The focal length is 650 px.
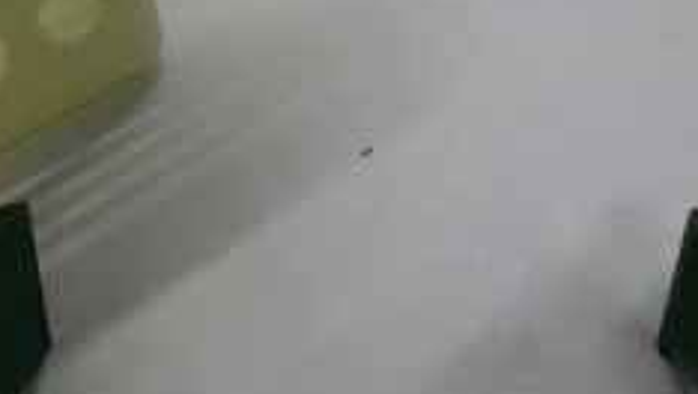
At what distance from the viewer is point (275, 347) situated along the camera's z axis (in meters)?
0.095

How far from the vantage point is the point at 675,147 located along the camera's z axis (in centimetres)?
11.7

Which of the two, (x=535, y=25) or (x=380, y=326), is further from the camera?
(x=535, y=25)

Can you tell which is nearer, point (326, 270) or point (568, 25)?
point (326, 270)

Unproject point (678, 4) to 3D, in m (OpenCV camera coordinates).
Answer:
(0.065, -0.038, 0.134)

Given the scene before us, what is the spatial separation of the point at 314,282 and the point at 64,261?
4.0 centimetres

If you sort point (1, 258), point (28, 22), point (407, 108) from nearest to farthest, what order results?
point (1, 258) → point (28, 22) → point (407, 108)

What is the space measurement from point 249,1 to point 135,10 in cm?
2.8

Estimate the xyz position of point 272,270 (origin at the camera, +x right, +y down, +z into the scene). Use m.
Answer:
(-0.012, 0.012, 0.101)

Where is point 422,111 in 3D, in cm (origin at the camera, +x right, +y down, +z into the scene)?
(1.3, -1.5, 11.7)

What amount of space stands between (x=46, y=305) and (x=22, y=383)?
0.019m

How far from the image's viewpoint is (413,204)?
0.108 m

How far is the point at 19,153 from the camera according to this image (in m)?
0.108

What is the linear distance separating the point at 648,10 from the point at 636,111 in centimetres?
2.6

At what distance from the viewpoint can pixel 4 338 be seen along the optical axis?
0.230 feet

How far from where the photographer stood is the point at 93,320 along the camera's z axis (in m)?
0.095

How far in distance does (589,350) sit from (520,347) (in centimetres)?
1.0

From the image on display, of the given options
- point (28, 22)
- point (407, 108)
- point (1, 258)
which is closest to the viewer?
point (1, 258)

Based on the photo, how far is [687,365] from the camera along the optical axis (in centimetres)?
9.0

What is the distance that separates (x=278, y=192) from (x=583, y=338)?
0.053 m

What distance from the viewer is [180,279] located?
0.324 feet

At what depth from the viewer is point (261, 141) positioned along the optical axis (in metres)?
0.112
